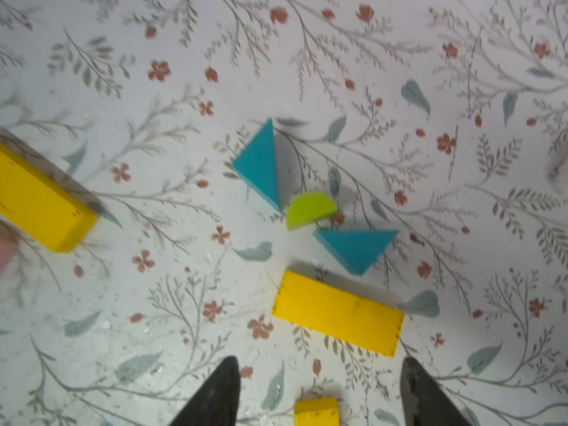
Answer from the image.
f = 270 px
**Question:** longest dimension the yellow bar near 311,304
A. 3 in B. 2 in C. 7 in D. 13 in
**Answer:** A.

